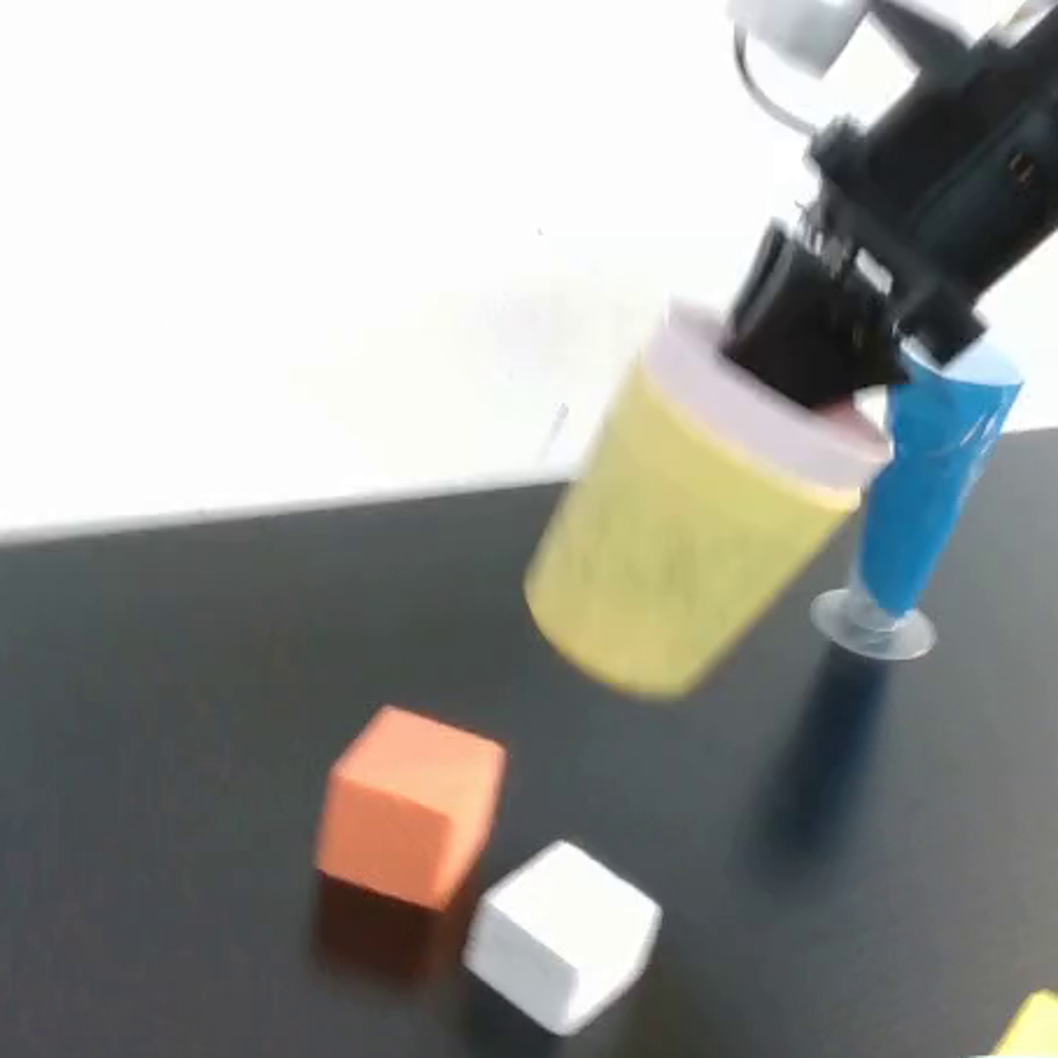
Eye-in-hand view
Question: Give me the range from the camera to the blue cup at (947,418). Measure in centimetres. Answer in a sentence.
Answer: In this image, the depth of the blue cup at (947,418) is roughly 53.4 centimetres.

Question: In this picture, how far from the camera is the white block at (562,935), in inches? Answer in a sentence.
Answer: Measured from the camera, the white block at (562,935) is 14.6 inches away.

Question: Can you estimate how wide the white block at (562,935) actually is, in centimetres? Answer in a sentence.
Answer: From the image, the width of the white block at (562,935) is estimated at 4.7 centimetres.

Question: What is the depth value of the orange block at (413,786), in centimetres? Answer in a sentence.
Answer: The orange block at (413,786) lies at roughly 39.4 centimetres from the camera.

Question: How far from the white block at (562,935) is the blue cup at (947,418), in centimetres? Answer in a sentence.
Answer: Measured in 3D, the distance from the blue cup at (947,418) to the white block at (562,935) is 25.6 centimetres.

